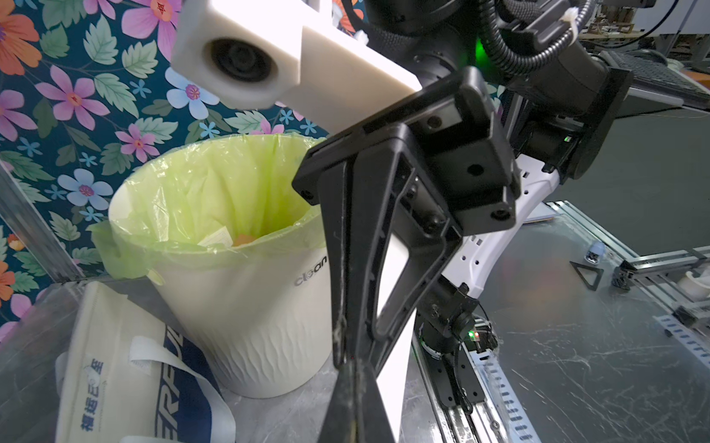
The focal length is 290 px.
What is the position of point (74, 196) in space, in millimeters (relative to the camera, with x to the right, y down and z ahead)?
(-565, -49, 586)

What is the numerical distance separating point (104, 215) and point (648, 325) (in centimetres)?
112.4

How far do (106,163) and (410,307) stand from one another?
68.2 cm

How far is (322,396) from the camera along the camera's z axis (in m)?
0.456

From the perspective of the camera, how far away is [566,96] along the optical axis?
285 mm

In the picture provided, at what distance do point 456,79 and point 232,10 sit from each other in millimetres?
78

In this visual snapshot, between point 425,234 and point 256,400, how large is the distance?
0.449m

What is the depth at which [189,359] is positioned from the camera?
342 millimetres

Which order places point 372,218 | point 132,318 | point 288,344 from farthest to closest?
1. point 288,344
2. point 132,318
3. point 372,218

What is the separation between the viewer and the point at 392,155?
4.47 inches

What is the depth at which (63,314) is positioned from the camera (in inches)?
22.81

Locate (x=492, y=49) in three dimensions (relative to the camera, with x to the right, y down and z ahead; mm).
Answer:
(82, -95, 165)

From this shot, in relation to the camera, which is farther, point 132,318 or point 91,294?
point 132,318

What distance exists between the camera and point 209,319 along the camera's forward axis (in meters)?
0.317

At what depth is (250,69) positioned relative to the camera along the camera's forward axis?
0.095 m

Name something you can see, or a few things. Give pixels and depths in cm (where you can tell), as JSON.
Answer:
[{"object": "sheet", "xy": [394, 378]}, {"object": "green-lined bin", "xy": [215, 204], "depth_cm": 45.0}]

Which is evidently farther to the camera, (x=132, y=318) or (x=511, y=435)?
(x=511, y=435)

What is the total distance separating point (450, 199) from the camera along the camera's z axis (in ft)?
0.464
